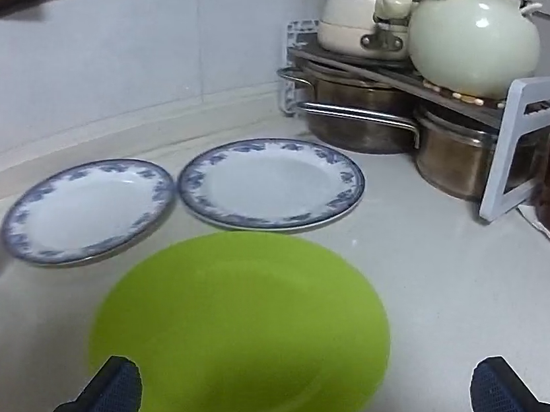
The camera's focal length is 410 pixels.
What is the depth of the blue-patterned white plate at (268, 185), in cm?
47.4
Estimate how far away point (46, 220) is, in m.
0.415
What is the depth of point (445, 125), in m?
0.431
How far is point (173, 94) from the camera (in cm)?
55.4
